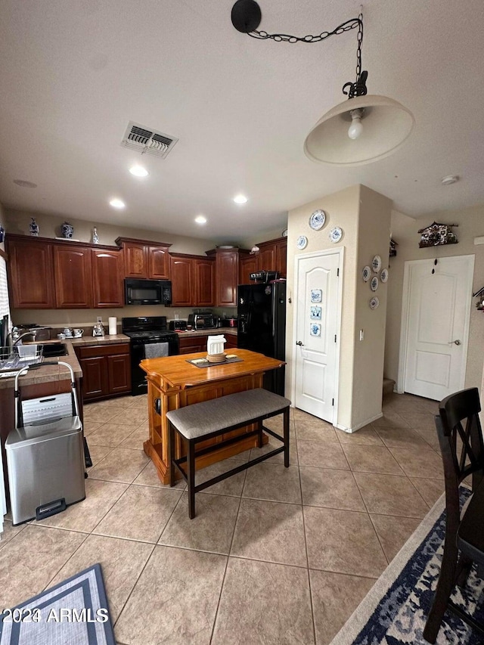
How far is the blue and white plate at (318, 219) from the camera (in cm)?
306.5
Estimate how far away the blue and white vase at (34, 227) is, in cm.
360.7
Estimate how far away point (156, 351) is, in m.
4.148
